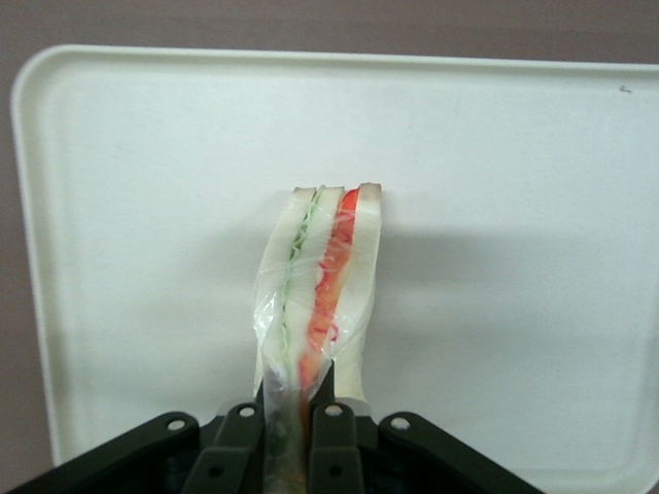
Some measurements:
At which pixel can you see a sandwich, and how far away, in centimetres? (319, 298), 14 centimetres
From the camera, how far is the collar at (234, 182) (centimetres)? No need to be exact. I can't spot any collar.
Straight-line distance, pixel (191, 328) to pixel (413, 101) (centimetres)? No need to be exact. roughly 18 centimetres
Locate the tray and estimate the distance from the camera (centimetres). (516, 205), 23 centimetres
